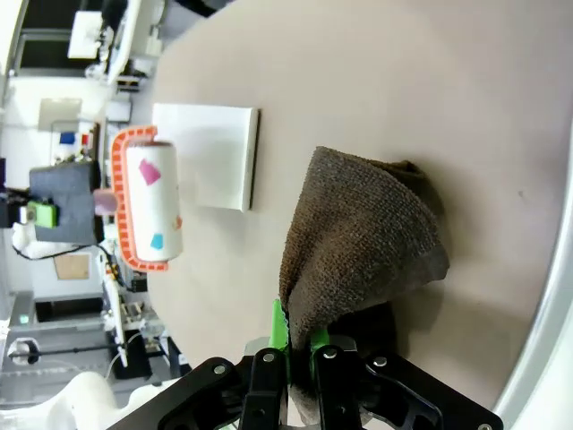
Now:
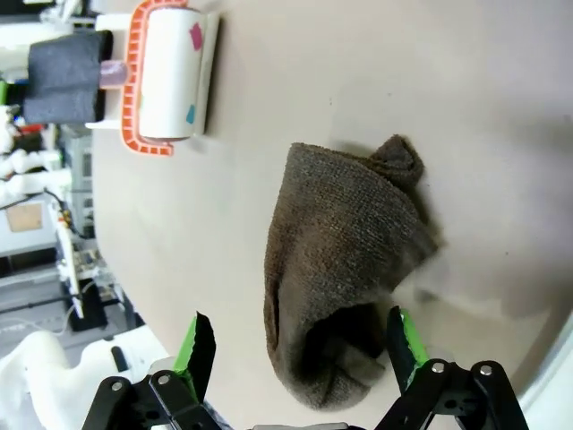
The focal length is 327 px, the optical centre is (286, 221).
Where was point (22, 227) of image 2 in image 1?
[69, 275]
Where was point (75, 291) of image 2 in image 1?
[121, 341]
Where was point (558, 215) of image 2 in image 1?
[521, 270]
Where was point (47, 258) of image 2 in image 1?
[92, 307]
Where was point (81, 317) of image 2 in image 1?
[126, 366]
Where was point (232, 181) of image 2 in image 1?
[273, 249]
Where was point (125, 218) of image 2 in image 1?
[178, 276]
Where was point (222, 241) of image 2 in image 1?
[265, 299]
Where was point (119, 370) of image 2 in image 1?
hidden
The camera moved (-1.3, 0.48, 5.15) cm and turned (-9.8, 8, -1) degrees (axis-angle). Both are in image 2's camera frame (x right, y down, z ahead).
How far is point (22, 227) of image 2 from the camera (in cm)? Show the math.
In image 1: (69, 275)
Lens distortion: too large to triangulate
Depth ≈ 214.3 cm
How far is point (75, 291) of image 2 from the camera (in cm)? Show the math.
In image 1: (121, 341)
Lens distortion: too large to triangulate
Depth ≈ 177.3 cm
